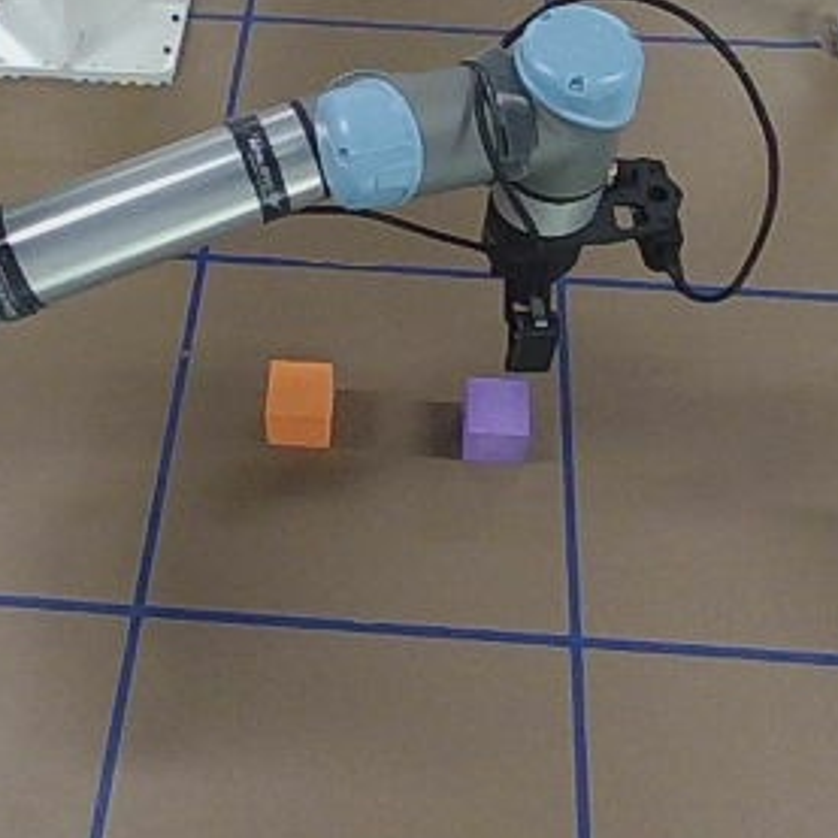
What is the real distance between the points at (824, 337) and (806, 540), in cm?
24.0
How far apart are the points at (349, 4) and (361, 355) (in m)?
0.556
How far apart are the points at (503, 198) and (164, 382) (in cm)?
52.8
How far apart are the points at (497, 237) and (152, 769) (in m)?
0.539
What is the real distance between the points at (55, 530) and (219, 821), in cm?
30.7
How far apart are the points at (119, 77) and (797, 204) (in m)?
0.836
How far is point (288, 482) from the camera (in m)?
1.094
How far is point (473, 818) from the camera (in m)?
0.923
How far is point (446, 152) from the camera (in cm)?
65.1
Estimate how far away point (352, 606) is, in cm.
102.4
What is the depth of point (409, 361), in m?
1.174
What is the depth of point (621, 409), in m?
1.143
